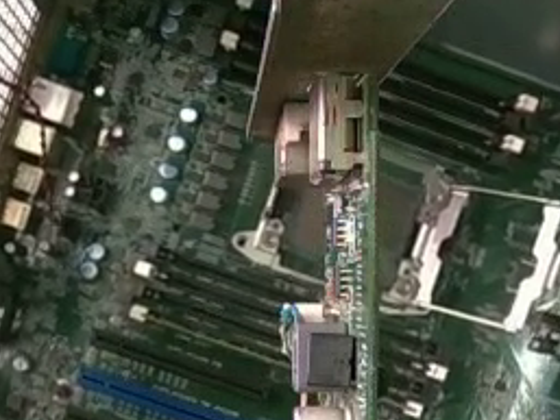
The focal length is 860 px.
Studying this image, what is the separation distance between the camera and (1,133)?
38.7 centimetres

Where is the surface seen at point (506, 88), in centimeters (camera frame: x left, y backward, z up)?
(-11.1, -43.7, 5.8)

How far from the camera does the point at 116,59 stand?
432mm

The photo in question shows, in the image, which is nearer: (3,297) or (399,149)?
(3,297)

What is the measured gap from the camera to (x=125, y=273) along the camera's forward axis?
41.8cm

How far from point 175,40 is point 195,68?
1.7cm

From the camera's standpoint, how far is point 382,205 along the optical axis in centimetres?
42.9

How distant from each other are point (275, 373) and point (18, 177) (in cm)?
15.3

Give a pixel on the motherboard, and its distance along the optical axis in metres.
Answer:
(129, 312), 0.415 metres

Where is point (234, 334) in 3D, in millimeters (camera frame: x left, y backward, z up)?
(22, -416, -61)

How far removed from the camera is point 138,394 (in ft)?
1.345

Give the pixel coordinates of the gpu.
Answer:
(358, 357)

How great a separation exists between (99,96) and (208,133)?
55 millimetres

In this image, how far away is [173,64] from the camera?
1.422 ft

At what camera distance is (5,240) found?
409 mm

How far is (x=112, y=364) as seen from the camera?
41.2 cm

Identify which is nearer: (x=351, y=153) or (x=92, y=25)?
(x=351, y=153)

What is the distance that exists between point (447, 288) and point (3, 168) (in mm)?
219
